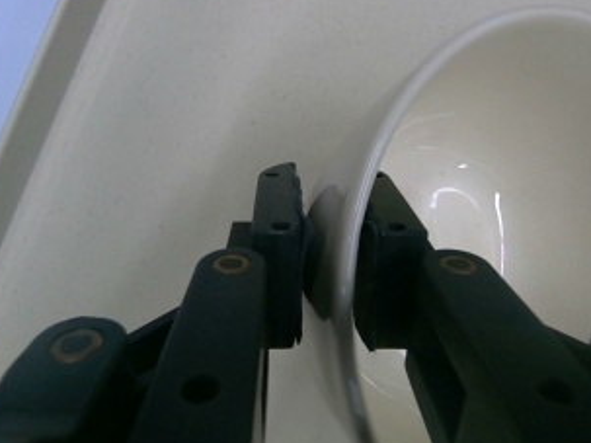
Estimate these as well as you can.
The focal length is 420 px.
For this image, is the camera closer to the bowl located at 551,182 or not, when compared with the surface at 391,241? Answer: no
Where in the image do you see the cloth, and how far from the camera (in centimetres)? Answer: I can't spot any cloth.
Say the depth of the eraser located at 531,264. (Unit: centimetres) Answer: I can't tell, because I don't see any eraser.
